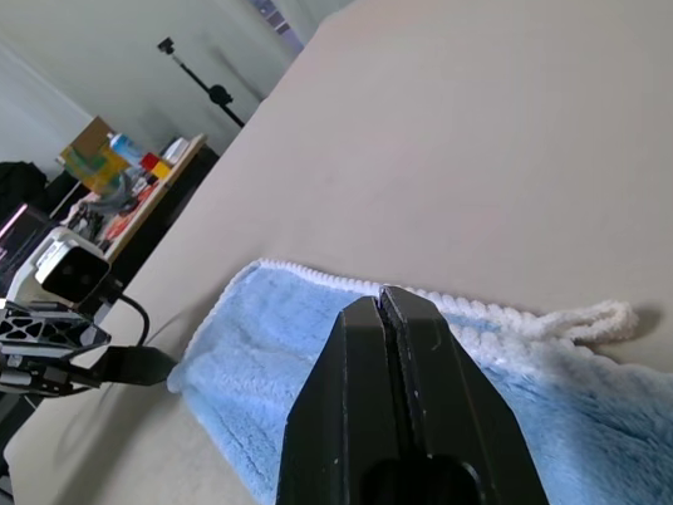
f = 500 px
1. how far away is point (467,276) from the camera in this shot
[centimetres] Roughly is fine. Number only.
21
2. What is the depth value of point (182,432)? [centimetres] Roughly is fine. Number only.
30
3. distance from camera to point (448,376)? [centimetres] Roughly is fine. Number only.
7
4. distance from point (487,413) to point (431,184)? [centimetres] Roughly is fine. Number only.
22
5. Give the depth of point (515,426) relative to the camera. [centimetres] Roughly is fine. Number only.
6
